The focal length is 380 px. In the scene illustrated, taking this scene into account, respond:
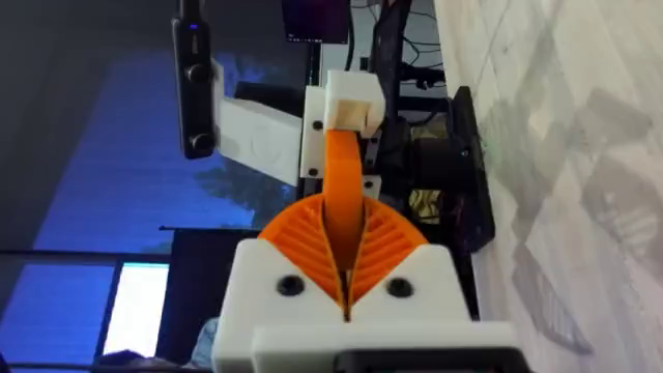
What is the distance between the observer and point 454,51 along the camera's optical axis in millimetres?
539

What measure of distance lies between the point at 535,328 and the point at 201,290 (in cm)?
171.6

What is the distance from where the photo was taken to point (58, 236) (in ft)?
7.412

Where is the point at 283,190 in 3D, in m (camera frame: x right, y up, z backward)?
(-0.332, -0.056, -2.373)

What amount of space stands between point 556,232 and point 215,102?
0.981 ft

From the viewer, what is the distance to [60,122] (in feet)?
8.099

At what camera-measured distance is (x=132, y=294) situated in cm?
217.3

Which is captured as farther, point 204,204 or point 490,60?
point 204,204

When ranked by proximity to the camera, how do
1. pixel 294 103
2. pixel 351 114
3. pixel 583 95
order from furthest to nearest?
pixel 294 103 > pixel 583 95 > pixel 351 114

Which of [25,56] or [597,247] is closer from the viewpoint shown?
[597,247]

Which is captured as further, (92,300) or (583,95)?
(92,300)

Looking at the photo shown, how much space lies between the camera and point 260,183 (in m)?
2.387

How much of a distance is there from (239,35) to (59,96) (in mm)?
1270

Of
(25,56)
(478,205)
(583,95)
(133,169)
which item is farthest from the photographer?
(25,56)

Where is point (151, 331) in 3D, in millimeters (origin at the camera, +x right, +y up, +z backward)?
(-1028, -836, -2107)

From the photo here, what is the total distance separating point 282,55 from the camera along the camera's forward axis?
2.484 metres

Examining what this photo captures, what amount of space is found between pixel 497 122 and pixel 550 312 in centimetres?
19.1

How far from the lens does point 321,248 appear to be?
16.6 centimetres

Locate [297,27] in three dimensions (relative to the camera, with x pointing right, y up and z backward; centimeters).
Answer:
(-19.5, 78.0, -192.2)

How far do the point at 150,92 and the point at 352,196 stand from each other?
2.766m

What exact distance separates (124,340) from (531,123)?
2.396 m

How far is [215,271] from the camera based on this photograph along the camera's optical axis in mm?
1818

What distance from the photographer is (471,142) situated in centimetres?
43.0
